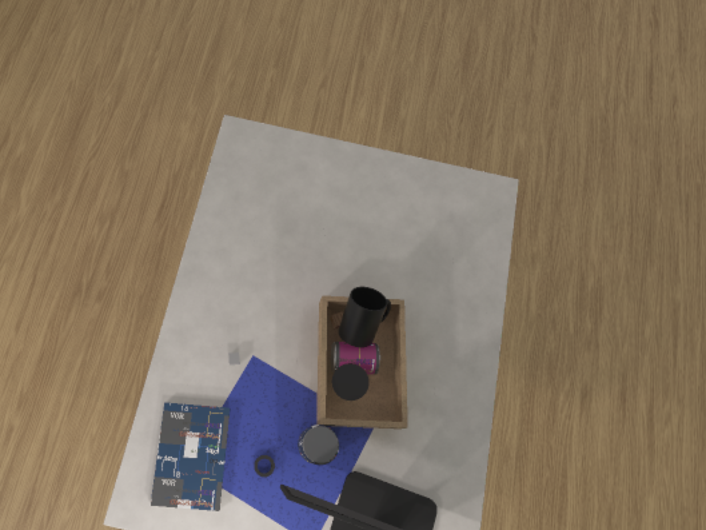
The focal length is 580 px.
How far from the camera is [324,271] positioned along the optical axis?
58.71 inches

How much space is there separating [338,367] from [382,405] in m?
0.154

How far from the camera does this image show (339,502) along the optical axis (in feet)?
4.319

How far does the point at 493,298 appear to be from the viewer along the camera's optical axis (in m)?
1.542

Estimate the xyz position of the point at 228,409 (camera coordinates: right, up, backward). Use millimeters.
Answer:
(-292, -340, -1327)

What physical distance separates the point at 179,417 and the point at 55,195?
1.356 meters

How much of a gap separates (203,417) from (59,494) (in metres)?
0.978

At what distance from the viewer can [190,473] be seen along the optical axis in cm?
127.0

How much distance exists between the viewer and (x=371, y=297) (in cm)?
138.1

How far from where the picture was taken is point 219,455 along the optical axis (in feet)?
4.240

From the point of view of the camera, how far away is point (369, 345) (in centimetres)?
137.2

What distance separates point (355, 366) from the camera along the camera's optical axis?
1.350 m

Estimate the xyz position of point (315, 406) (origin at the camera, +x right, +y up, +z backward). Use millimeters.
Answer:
(-91, -341, -1383)

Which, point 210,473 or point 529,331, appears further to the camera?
point 529,331

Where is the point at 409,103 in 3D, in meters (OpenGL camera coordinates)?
(0.239, 0.705, -2.583)

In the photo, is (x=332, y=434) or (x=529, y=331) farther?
(x=529, y=331)

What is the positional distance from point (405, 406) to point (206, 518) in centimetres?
51.7

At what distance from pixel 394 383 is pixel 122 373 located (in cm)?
113.2

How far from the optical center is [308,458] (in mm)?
1235

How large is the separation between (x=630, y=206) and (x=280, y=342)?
182.4 centimetres
